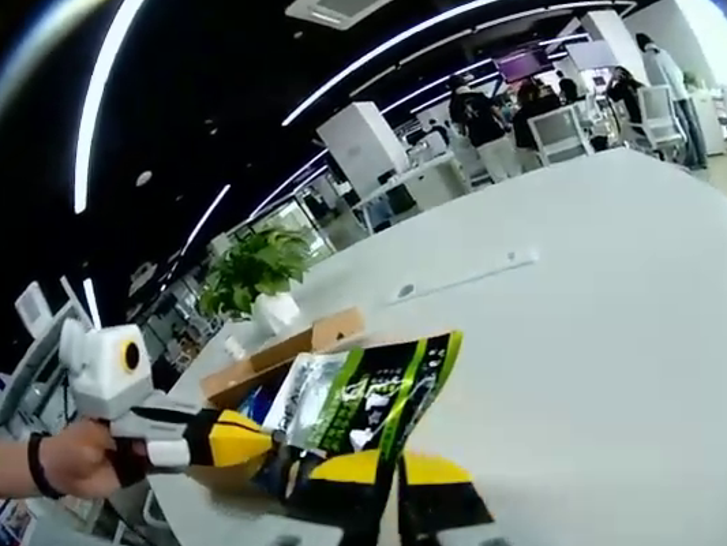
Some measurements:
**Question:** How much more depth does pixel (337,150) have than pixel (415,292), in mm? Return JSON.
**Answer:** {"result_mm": 4978}

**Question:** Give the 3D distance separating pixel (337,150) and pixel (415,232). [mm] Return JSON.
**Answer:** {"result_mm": 5247}

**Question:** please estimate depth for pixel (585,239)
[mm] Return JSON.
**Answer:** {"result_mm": 343}

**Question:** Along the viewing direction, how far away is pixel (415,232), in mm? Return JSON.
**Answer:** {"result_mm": 881}

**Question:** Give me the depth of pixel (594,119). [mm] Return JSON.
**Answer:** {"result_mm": 3043}

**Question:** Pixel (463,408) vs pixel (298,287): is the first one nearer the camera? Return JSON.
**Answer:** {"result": true}

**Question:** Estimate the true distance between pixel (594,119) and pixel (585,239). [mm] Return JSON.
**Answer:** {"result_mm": 4971}

